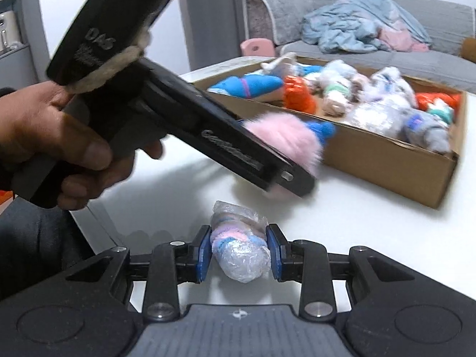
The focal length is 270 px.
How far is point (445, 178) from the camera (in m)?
0.143
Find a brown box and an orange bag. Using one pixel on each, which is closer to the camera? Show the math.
Brown box: pixel (418, 173), depth ≈ 15.8 cm
Orange bag: pixel (298, 99), depth ≈ 28.7 cm
Comparison: 15.8 < 28.7
Closer to the camera: brown box
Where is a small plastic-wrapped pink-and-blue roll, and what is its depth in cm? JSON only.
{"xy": [240, 248], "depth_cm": 11.0}
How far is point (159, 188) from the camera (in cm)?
23.3
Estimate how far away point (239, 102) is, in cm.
26.4
